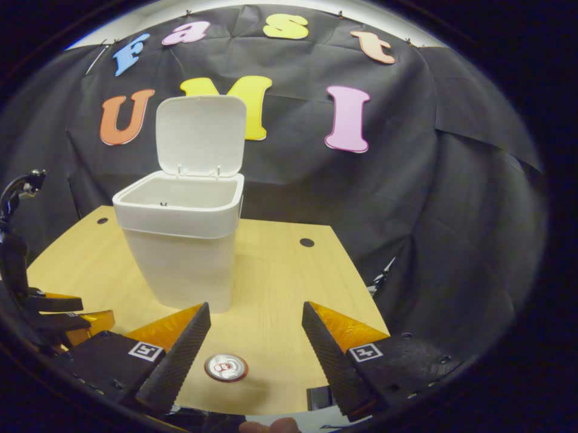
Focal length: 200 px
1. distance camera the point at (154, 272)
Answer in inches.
Approx. 10.0in
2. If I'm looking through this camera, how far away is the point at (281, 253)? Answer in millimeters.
Approx. 603mm
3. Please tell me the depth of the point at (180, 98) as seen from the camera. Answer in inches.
Approx. 10.1in
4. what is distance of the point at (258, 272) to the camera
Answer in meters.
Approx. 0.506m
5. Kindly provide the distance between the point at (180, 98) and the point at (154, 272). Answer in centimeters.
Approx. 37.6cm
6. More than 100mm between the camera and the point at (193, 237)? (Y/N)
Y
